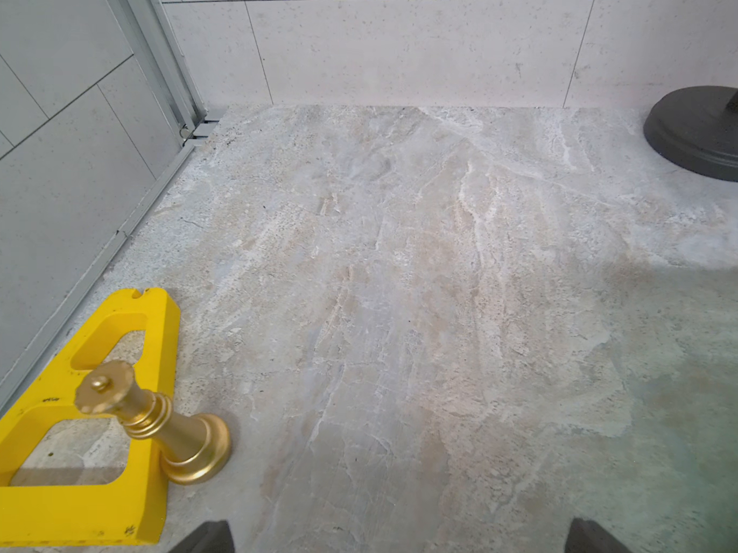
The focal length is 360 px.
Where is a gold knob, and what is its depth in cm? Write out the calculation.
Location: (195, 442)
Edge pixels: (93, 370), (221, 468)
Size in pixels = sqrt((221 - 93)^2 + (468 - 370)^2) = 161 px
Physical size: about 6.5 cm
Depth = focal length * physical size / size in pixels = 360 * 6.5 / 161 = 14.5 cm
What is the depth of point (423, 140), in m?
0.317
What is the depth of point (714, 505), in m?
0.148
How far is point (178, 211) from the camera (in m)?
0.284
